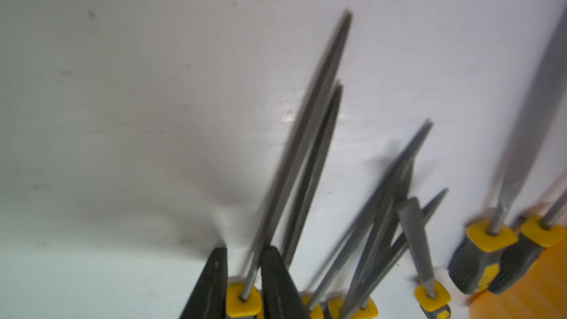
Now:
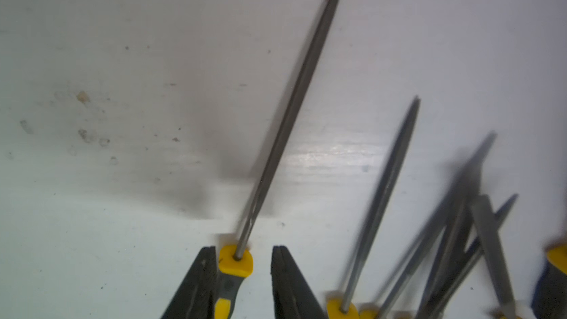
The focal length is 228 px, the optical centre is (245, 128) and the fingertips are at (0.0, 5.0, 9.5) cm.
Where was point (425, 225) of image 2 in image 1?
[354, 219]
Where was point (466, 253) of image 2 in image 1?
[392, 248]
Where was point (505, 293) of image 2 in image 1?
[426, 274]
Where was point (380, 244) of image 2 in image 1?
[306, 244]
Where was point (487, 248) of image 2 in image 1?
[412, 244]
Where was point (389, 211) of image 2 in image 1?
[311, 214]
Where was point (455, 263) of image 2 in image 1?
[382, 255]
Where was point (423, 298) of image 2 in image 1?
[353, 281]
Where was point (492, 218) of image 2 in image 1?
[420, 215]
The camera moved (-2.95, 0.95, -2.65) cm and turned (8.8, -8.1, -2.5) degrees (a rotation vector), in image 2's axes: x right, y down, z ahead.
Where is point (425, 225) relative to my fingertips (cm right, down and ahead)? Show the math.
Match in image 1: (354, 219)
Lens distortion: small
Without the rotation = (354, 219) rotated by (-8.8, 8.1, 2.5) degrees = (403, 280)
Disparity in y = 280 − 225 = 55 px
Pixels from centre = 280 − 128 = 152 px
Depth = (focal length × move down − pixels from centre × move ahead) ÷ disparity = (228 × 0.95 − 152 × (-2.65)) ÷ 55 = (216.6 − (-402.8)) ÷ 55 = 619.4 ÷ 55 = 11.3 cm
Right of the camera ≈ 8.9 cm
Down from the camera ≈ 4.5 cm
Offset = (right, down, depth) − fingertips = (8.9, 4.5, 11.3) − (0.0, 5.0, 9.5) = (8.9, -0.5, 1.8) cm
Between the fingers? no
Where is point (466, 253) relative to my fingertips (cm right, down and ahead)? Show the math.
Match in image 1: (392, 248)
Lens distortion: small
Without the rotation = (392, 248) rotated by (-8.8, 8.1, 2.5) degrees = (456, 325)
Disparity in y = 325 − 253 = 72 px
Pixels from centre = 325 − 128 = 197 px
Depth = (focal length × move down − pixels from centre × move ahead) ÷ disparity = (228 × 0.95 − 197 × (-2.65)) ÷ 72 = (216.6 − (-522.05)) ÷ 72 = 738.65 ÷ 72 = 10.3 cm
Right of the camera ≈ 10.0 cm
Down from the camera ≈ 5.3 cm
Offset = (right, down, depth) − fingertips = (10.0, 5.3, 10.3) − (0.0, 5.0, 9.5) = (10.0, 0.3, 0.8) cm
Between the fingers? no
